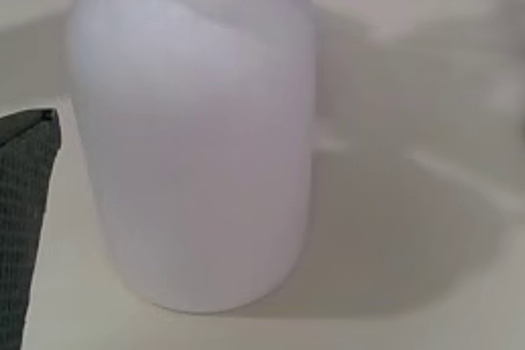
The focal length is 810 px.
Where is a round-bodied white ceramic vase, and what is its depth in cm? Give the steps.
Location: (192, 119)
Edge pixels: (72, 89), (314, 89)
Size in the image = 314 - 72 = 242 px
Physical size ≈ 6.8 cm
Distance = focal length · physical size / size in the image = 810 · 6.8 / 242 = 22.8 cm
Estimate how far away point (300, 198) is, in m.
0.25
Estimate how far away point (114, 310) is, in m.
0.26
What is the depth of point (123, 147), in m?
0.22
